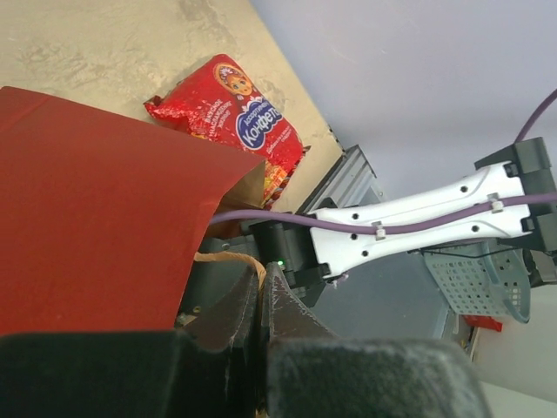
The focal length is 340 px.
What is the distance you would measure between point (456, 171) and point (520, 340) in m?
2.31

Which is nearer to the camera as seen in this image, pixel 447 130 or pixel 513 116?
pixel 513 116

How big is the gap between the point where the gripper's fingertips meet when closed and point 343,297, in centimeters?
57.4

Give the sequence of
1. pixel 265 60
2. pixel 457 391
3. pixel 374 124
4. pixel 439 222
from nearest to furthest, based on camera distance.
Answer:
pixel 457 391, pixel 439 222, pixel 265 60, pixel 374 124

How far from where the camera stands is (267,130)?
0.57 meters

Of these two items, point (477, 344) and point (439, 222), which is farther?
point (477, 344)

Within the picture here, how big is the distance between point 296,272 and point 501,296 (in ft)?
2.46

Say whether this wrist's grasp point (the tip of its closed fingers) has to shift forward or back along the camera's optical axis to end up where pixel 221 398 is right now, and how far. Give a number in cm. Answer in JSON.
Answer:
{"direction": "back", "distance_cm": 9.0}

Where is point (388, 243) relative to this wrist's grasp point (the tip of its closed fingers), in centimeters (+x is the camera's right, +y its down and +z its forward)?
(10.3, 0.3, 15.4)

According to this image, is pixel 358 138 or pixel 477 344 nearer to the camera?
pixel 358 138

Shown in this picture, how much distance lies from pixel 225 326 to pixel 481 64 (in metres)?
0.70

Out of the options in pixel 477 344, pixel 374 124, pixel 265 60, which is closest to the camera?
pixel 265 60

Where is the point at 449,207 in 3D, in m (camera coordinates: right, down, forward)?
(0.145, -0.004, 0.292)

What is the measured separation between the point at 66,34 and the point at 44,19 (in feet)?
0.08

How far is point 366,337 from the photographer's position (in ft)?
2.32

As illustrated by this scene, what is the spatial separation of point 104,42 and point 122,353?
0.56 metres

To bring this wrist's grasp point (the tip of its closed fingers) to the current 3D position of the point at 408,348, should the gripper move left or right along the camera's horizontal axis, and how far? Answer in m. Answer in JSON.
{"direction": "right", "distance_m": 0.021}

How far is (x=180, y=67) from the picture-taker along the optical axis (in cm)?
55.1

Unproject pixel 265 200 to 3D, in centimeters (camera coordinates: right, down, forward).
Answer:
(-2.8, -1.8, 53.5)

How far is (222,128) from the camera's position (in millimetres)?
503

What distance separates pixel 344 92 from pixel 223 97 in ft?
1.16

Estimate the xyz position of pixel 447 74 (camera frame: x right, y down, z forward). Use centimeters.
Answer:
(31.3, -26.1, 63.6)

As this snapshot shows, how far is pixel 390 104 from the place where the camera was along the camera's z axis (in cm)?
73.1

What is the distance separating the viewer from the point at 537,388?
2065 mm

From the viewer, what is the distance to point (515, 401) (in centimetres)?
204.0

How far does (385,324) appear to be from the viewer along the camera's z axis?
2.493 feet

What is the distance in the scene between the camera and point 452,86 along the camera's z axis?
644 mm
